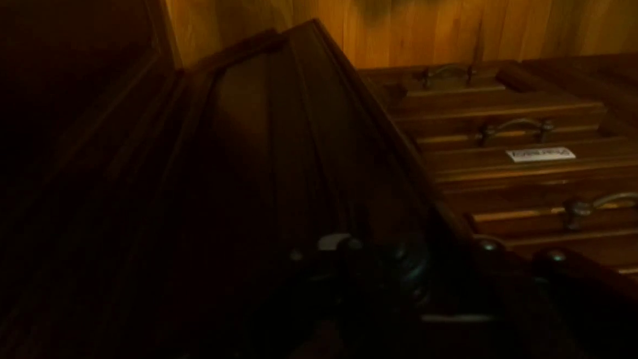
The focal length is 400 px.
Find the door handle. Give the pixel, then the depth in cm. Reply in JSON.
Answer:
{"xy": [612, 201], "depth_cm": 36.7}

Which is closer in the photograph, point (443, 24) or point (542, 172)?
point (542, 172)

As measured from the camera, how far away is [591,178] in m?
0.406

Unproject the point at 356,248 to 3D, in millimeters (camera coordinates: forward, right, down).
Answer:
(125, 12, 22)

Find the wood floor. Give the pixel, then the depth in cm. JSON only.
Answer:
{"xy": [409, 22], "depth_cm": 84.1}

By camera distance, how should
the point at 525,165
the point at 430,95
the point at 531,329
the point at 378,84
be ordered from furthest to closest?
the point at 378,84 → the point at 430,95 → the point at 525,165 → the point at 531,329

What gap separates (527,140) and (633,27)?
0.642 metres

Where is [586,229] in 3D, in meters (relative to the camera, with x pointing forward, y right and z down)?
(0.339, 0.228, 0.042)

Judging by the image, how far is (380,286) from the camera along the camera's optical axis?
0.325 feet

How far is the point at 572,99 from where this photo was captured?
590mm

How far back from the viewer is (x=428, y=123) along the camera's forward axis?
0.549 metres

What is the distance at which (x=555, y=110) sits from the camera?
22.16 inches

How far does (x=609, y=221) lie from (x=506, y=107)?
271 millimetres

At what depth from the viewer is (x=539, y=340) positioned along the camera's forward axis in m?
0.078

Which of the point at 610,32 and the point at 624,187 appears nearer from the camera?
the point at 624,187

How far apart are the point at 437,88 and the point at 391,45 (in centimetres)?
23.8

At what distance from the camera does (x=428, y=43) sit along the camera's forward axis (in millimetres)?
863

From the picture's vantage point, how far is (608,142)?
474 mm

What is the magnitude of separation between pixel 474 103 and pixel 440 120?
9.6 centimetres
